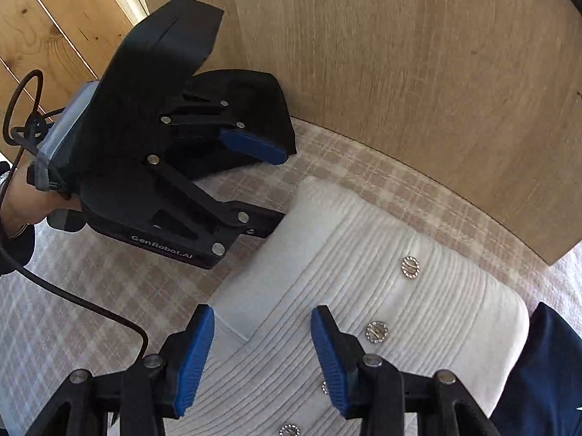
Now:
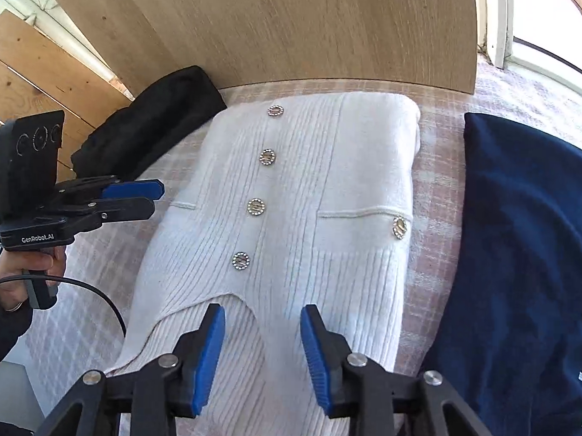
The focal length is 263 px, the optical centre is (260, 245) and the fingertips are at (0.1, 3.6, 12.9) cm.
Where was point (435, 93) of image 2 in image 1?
[523, 253]
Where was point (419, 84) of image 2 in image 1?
[514, 235]
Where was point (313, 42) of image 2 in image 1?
[442, 136]
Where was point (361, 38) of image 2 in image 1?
[497, 167]
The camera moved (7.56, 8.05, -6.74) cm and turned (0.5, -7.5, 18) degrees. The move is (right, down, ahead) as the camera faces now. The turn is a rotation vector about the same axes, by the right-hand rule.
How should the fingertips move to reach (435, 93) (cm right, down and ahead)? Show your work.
In image 1: (523, 253)
Lens distortion: too large to triangulate
Estimated depth ≈ 18.5 cm
Right of the camera ≈ 17.4 cm
Down from the camera ≈ -15.1 cm
Offset = (right, down, depth) - fingertips = (17.4, -15.1, 18.5) - (0.1, 3.6, 12.9) = (17.3, -18.7, 5.6) cm
Between the fingers? no
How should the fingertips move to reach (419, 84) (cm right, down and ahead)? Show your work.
In image 1: (514, 235)
Lens distortion: too large to triangulate
Estimated depth ≈ 19.3 cm
Right of the camera ≈ 16.2 cm
Down from the camera ≈ -16.4 cm
Offset = (right, down, depth) - fingertips = (16.2, -16.4, 19.3) - (0.1, 3.6, 12.9) = (16.1, -20.0, 6.4) cm
Between the fingers? no
